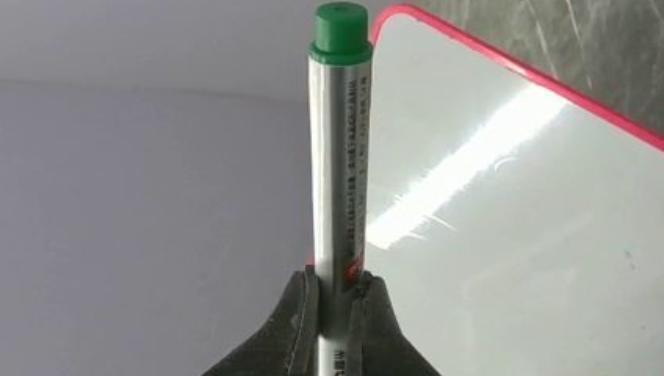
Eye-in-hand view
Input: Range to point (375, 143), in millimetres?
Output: 494 millimeters
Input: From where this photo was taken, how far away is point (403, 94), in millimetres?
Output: 464 millimeters
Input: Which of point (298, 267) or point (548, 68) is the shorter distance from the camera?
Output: Point (548, 68)
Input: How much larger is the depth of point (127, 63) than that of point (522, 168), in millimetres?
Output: 488 millimeters
